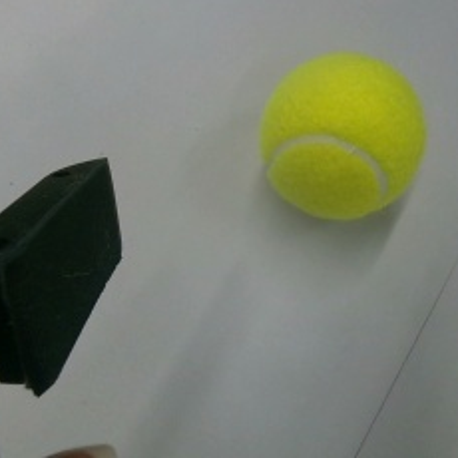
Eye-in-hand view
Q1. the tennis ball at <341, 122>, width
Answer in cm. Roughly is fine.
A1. About 6 centimeters

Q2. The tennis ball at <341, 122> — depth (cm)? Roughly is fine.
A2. About 15 centimeters

